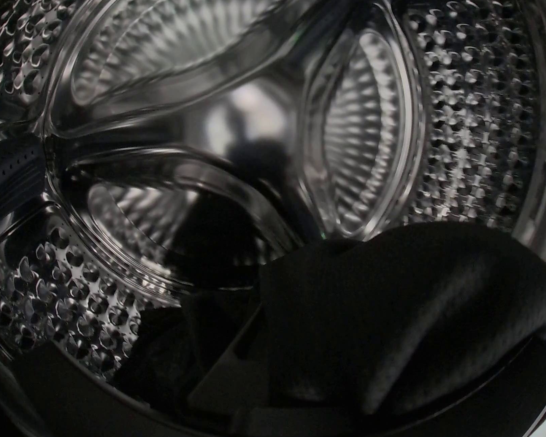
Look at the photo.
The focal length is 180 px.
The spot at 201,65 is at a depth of 11.0 centimeters.
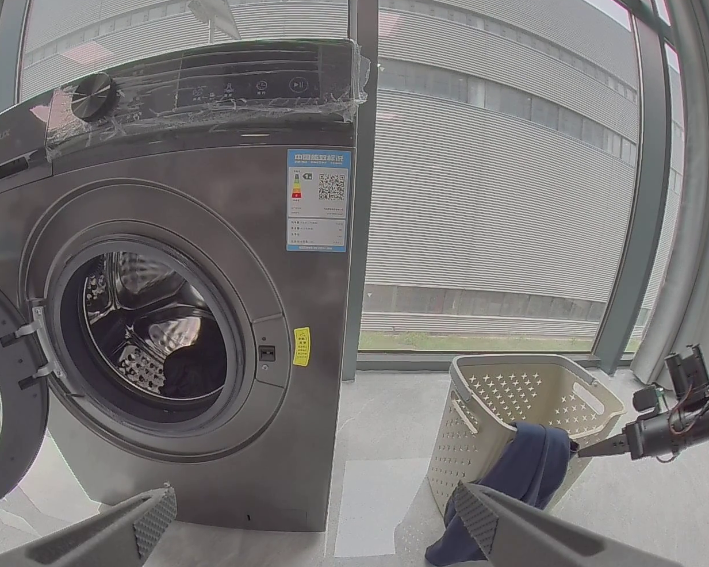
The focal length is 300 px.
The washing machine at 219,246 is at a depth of 32.9 centimeters.
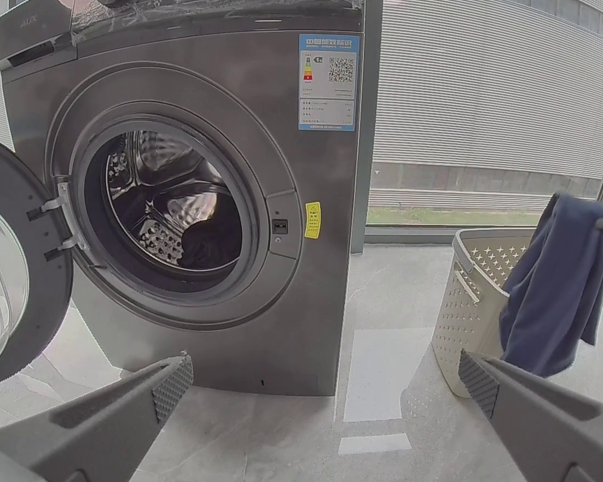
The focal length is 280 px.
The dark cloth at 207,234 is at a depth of 64.7 centimeters.
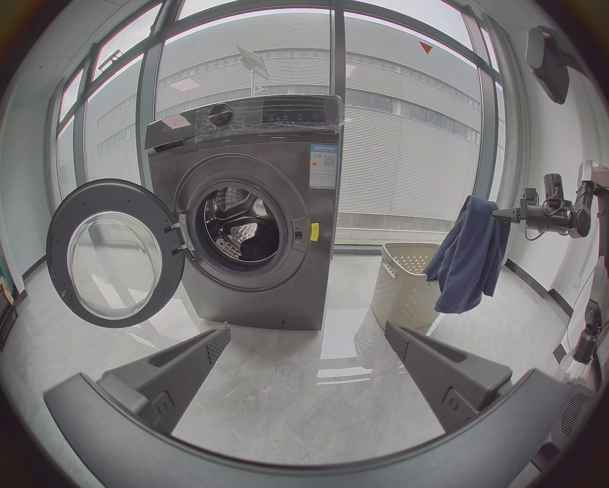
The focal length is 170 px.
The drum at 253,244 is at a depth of 71.2 centimeters.
